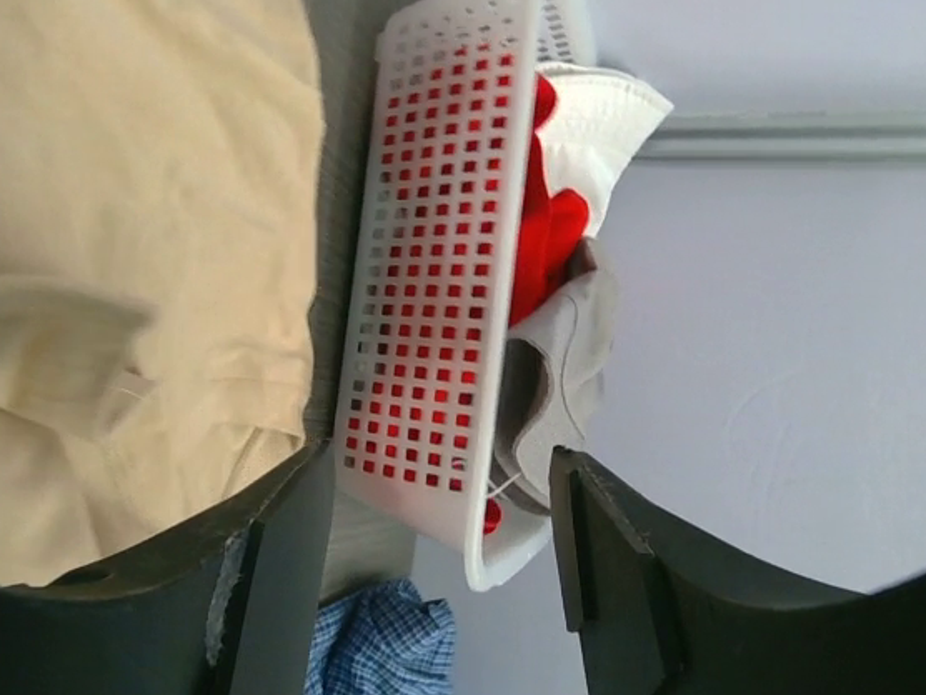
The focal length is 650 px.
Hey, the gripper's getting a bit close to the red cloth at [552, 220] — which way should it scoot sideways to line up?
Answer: Right
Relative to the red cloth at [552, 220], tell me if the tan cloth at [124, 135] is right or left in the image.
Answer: Left
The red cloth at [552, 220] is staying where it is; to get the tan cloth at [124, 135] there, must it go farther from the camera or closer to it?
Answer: Farther
